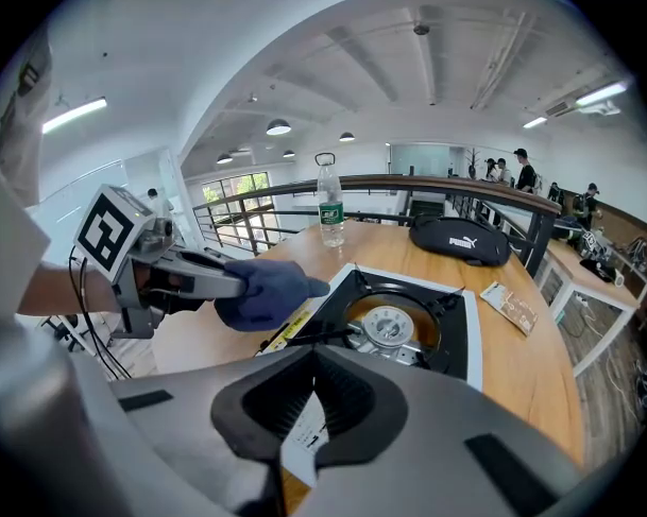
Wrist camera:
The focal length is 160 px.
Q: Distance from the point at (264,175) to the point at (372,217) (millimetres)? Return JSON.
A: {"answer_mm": 6330}
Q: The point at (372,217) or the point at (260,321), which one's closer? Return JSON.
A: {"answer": "point at (260,321)"}
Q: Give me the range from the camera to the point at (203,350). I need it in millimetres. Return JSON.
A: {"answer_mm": 252}
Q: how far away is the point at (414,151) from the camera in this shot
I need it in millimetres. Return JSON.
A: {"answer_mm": 4341}
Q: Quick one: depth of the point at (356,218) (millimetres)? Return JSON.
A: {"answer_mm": 1059}
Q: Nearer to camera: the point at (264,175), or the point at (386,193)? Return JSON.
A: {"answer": "point at (386,193)"}
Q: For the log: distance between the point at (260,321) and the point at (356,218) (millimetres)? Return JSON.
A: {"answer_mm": 985}
